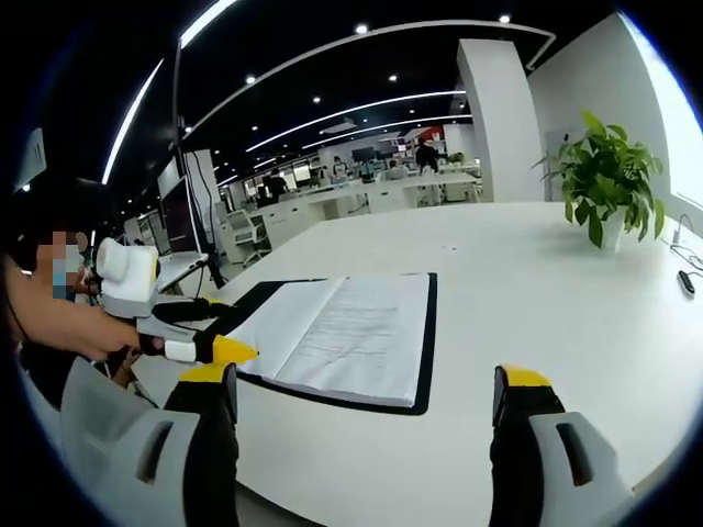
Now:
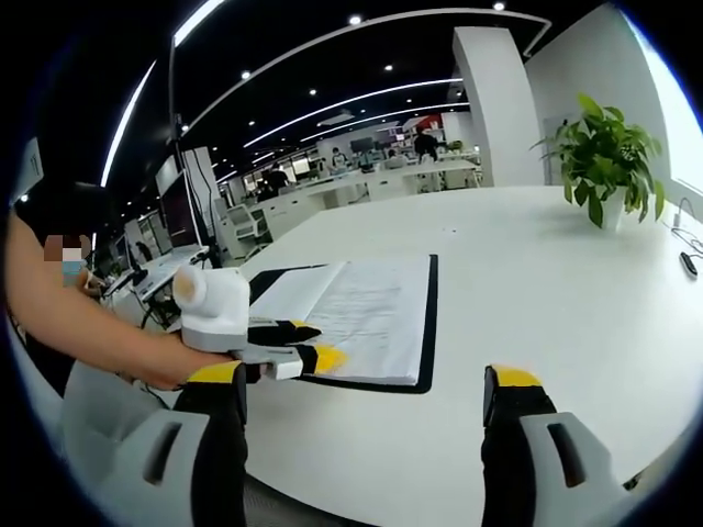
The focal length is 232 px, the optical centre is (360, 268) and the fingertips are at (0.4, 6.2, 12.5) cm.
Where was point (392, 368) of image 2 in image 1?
[389, 389]
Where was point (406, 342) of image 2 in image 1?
[404, 363]
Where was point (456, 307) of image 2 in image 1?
[454, 328]
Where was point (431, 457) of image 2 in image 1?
[427, 475]
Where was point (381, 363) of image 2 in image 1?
[379, 384]
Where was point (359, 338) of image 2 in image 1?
[357, 356]
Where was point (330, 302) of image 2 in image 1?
[328, 318]
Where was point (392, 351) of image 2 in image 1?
[390, 372]
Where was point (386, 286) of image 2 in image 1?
[384, 304]
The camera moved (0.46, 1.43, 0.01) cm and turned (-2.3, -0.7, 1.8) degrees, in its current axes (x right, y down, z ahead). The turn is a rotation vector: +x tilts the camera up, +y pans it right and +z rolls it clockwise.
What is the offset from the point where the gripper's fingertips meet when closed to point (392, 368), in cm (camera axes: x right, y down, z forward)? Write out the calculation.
Match in image 1: (389, 389)
Lens distortion: small
Without the rotation = (389, 389) rotated by (2.3, 0.7, -1.8) degrees = (395, 377)
Shift in y = 377 − 368 = 9 px, too small to triangulate
Depth ≈ 23.1 cm
Right of the camera ≈ 3.4 cm
Down from the camera ≈ 10.7 cm
Offset = (right, down, depth) − fingertips = (3.4, 10.7, 23.1) − (0.4, 6.2, 12.5) = (3.0, 4.5, 10.6) cm
Between the fingers? no
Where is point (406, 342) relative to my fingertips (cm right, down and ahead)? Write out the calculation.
Match in image 1: (404, 363)
Lens distortion: small
Without the rotation = (404, 363) rotated by (2.3, 0.7, -1.8) degrees = (409, 351)
Shift in y = 351 − 342 = 9 px, too small to triangulate
Depth ≈ 26.2 cm
Right of the camera ≈ 5.5 cm
Down from the camera ≈ 8.7 cm
Offset = (right, down, depth) − fingertips = (5.5, 8.7, 26.2) − (0.4, 6.2, 12.5) = (5.1, 2.5, 13.7) cm
Between the fingers? no
